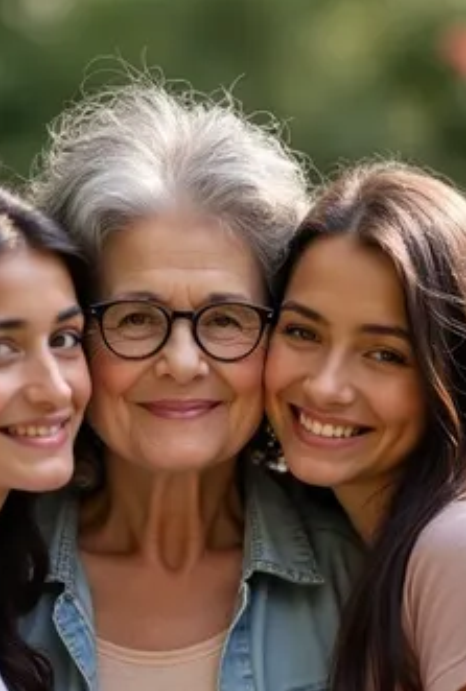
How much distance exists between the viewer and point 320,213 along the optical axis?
266cm

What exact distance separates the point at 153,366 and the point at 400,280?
338 millimetres

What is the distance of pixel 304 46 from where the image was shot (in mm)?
14142

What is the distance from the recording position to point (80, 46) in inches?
564

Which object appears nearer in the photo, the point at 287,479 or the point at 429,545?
the point at 429,545

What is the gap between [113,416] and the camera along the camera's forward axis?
265cm

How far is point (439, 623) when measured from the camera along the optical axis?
2355mm

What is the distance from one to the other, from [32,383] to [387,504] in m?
0.54

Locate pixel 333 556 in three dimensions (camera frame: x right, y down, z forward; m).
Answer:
(0.14, 0.29, 2.72)

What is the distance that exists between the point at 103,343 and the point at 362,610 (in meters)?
0.49

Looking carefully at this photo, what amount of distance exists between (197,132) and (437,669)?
88 cm

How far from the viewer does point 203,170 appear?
2741 mm

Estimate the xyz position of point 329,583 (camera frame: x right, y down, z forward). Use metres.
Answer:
(0.13, 0.32, 2.69)

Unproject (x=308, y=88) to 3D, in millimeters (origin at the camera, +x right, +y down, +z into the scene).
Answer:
(520, -1781, 13969)

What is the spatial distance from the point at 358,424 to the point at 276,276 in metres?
0.26

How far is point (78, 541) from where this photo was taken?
279 centimetres

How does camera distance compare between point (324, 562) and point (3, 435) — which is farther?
point (324, 562)

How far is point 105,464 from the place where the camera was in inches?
112

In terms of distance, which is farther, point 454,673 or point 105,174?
point 105,174

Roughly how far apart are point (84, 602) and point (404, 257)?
63 cm

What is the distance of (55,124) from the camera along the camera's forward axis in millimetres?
3400
